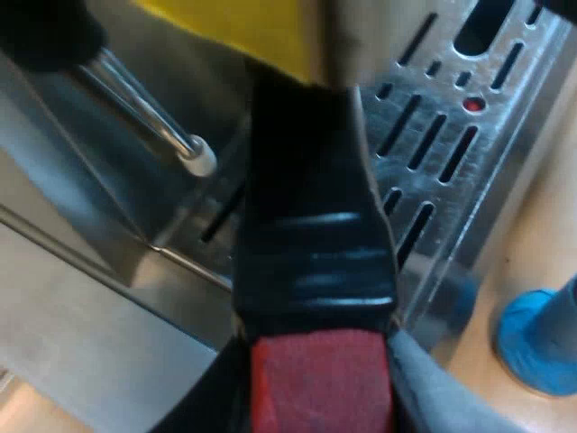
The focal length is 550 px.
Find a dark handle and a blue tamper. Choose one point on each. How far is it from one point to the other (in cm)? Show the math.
Dark handle: at (311, 207), depth ≈ 9.2 cm
Blue tamper: at (541, 343), depth ≈ 24.3 cm
Offset across the image ≈ 11.8 cm
Depth offset = 24.3 − 9.2 = 15.1 cm
Distance = √(offset across the image² + depth offset²) = √(11.8² + 15.1²) = 19.2 cm
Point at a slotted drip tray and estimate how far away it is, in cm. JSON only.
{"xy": [451, 135], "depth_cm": 26.4}
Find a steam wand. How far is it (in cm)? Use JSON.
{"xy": [144, 113], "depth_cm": 19.5}
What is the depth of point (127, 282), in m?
0.245
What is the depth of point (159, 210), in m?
0.244
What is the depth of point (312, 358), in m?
0.085
